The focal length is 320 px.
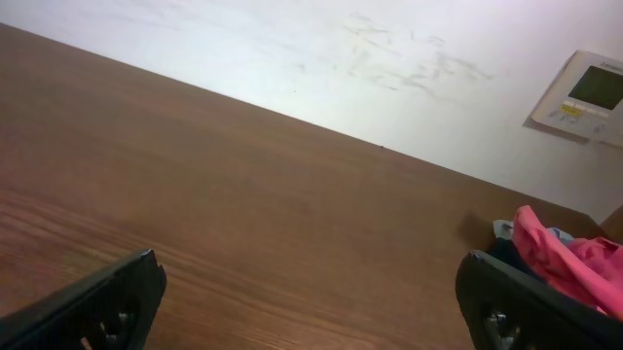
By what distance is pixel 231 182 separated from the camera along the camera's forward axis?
402mm

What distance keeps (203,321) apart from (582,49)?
663mm

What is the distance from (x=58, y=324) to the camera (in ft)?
0.195

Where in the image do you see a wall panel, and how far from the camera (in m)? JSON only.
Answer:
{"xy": [584, 97], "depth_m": 0.534}

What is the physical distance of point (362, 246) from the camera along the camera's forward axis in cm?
37.1

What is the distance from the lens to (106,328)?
72mm

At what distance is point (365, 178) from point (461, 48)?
0.274 m

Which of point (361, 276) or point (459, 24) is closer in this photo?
point (361, 276)

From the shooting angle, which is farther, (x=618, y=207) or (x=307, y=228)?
(x=618, y=207)

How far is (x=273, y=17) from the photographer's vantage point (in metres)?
0.540

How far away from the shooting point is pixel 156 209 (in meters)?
0.329

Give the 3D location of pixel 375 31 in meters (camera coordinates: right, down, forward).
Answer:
(0.112, -0.240, 0.530)

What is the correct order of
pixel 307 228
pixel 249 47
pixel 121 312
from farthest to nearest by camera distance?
pixel 249 47
pixel 307 228
pixel 121 312

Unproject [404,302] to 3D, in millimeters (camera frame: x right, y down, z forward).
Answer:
(97, 131, 319)

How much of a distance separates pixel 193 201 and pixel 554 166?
65.6 cm

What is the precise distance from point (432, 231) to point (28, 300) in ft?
1.406

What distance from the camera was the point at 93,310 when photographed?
0.067m

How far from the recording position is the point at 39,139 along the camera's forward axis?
36.8 cm
